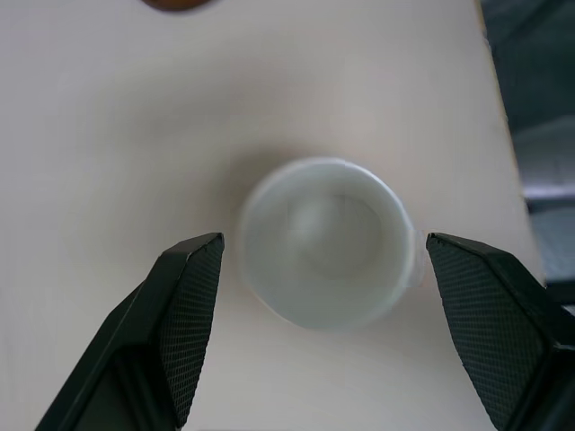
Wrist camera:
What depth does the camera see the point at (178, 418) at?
The camera is 6.9 centimeters from the point at (178, 418).

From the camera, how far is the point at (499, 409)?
That's 7.1 centimeters.

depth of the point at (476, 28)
21.6 centimeters or so.

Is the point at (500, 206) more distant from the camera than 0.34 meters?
no

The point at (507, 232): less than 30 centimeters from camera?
yes

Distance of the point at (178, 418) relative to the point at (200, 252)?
3.5 centimeters

